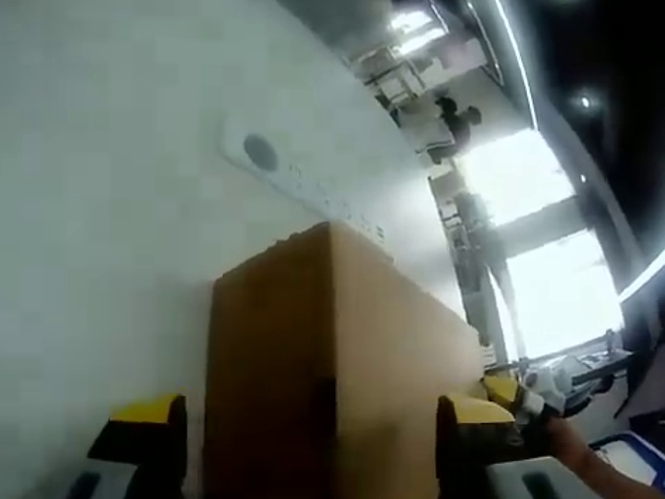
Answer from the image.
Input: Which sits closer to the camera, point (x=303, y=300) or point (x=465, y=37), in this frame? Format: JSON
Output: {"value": "point (x=303, y=300)"}
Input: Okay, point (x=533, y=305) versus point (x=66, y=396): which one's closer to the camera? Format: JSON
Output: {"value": "point (x=66, y=396)"}
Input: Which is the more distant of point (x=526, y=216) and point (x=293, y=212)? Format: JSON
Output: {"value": "point (x=526, y=216)"}
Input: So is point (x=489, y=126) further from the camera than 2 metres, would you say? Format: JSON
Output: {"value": true}
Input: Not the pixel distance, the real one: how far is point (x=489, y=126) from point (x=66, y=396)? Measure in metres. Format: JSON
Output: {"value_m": 5.68}
